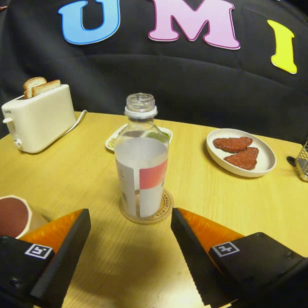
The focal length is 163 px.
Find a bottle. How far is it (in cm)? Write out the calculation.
Location: (141, 159)
Endpoints: (115, 156), (167, 159)
Size in pixels = √((167 − 115)² + (159 − 156)²) = 52 px
Actual size ≈ 5.2 cm
Depth = focal length × actual size ÷ size in pixels = 163 × 5.2 ÷ 52 = 16.3 cm
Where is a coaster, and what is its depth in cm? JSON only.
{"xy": [164, 209], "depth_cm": 23.3}
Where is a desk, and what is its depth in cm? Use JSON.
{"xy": [89, 169], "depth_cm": 34.2}
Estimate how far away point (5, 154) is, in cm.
42.3
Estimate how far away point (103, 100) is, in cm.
66.8
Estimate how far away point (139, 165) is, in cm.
15.4
